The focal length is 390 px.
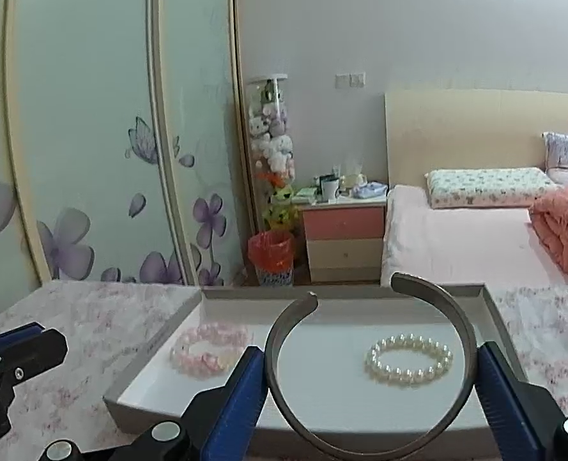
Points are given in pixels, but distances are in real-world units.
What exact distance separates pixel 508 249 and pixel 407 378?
44.95 inches

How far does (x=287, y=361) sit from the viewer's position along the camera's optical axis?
35.4 centimetres

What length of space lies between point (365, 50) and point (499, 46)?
0.78 meters

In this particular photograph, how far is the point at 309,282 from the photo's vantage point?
2.25 metres

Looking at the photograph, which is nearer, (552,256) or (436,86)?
(552,256)

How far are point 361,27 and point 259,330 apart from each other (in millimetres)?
2130

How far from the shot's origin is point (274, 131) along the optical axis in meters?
2.17

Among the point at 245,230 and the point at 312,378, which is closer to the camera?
the point at 312,378

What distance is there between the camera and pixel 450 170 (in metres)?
1.99

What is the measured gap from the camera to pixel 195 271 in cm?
183.4

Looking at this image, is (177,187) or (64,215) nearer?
(64,215)

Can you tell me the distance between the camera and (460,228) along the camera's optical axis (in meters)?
1.46

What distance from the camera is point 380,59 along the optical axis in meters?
2.08

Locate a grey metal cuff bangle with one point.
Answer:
[366,449]

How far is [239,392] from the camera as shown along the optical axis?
9.7 cm

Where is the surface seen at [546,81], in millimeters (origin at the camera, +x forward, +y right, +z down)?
(1805, 1469, -912)

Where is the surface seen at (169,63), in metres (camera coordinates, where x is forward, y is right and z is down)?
(1.640, -0.552, -0.750)

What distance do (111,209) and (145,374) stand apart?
1155mm

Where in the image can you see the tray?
[158, 392]
